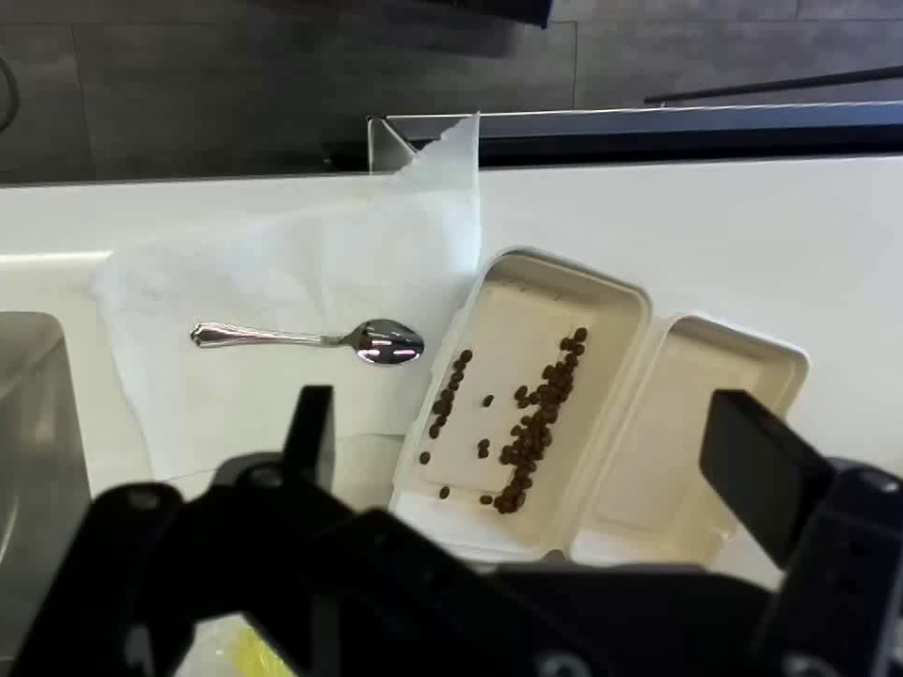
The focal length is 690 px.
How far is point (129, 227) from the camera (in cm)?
48.2
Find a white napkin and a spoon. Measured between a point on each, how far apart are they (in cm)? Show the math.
White napkin: at (325, 269), depth ≈ 50.5 cm
Spoon: at (388, 344), depth ≈ 51.8 cm
Offset across the image ≈ 7.2 cm
Depth offset = 51.8 − 50.5 = 1.3 cm
Straight-line distance = √(offset across the image² + depth offset²) = √(7.2² + 1.3²) = 7.3 cm
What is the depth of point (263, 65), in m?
1.28
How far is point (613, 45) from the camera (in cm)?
137.3
